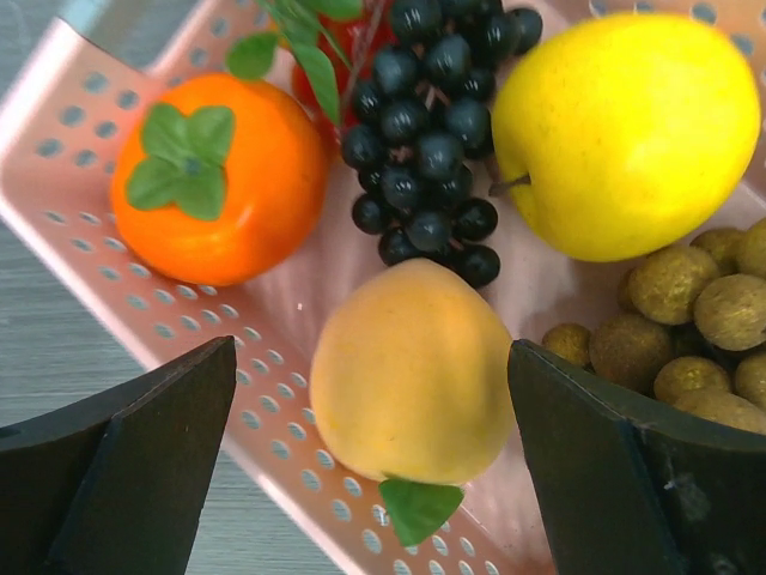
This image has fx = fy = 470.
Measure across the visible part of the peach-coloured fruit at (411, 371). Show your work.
Real size ≈ 7.6 cm
Edges: (411, 260), (411, 480)
Size in the image = 480 − 260 = 220 px
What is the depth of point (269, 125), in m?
0.167
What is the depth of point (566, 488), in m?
0.104
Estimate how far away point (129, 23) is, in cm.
15.1
